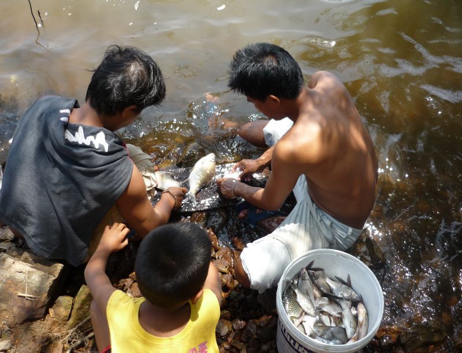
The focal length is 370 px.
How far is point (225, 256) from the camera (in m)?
3.914
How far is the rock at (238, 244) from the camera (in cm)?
400.0
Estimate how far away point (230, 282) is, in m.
3.680
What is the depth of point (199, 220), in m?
4.195
